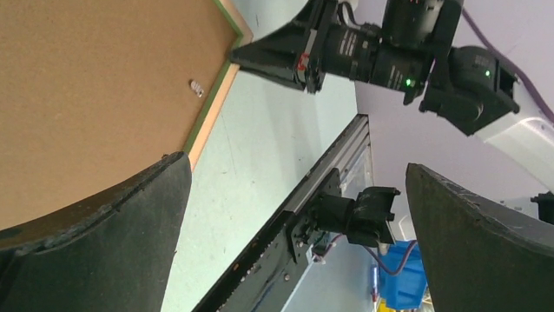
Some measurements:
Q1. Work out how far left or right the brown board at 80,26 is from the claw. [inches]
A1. 6.4 inches to the left, more or less.

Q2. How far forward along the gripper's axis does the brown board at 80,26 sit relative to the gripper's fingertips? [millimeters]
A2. Estimated 152 millimeters.

